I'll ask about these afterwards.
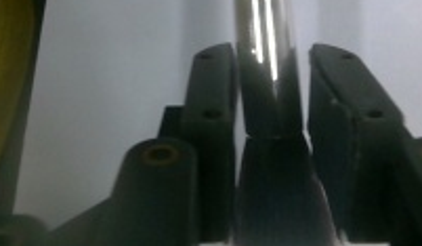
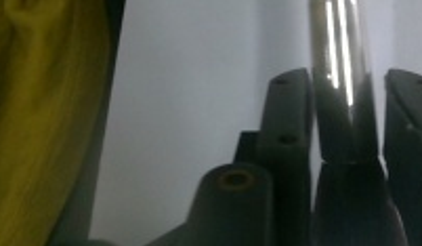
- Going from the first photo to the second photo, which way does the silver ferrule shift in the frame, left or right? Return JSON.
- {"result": "right"}
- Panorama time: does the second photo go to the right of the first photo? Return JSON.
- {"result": "no"}
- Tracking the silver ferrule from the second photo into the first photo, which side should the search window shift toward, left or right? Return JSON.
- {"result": "left"}
